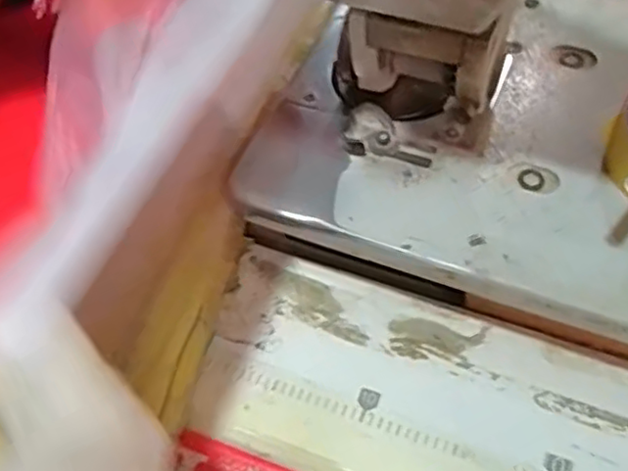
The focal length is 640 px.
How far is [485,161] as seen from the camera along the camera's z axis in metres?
0.356

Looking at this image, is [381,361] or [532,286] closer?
[532,286]

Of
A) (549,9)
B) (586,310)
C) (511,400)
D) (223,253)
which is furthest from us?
(549,9)

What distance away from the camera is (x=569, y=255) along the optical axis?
318 mm

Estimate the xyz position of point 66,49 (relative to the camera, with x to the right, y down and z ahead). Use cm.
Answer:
(-9.1, -6.8, 24.4)

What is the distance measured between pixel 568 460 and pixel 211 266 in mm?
217

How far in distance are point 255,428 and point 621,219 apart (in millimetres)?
219

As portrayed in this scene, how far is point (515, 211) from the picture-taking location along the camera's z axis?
0.336 metres

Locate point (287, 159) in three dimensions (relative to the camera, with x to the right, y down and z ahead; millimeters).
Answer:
(-15, -43, 374)

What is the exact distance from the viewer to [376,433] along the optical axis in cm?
32.9

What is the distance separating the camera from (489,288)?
31.8 centimetres

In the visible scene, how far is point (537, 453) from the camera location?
316mm

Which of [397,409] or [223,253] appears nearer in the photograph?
[397,409]

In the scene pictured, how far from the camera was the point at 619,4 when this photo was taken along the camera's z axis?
41.5 centimetres

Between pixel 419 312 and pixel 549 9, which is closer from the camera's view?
pixel 419 312

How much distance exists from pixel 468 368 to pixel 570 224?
93mm

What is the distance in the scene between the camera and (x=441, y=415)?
0.331 metres

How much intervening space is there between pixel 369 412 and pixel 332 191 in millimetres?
121

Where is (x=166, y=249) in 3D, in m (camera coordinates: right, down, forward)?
(-0.082, 0.008, 0.360)

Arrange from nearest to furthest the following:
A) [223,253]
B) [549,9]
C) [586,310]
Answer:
1. [586,310]
2. [223,253]
3. [549,9]

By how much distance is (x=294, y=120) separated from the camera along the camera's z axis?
0.389m

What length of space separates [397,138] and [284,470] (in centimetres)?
19.1
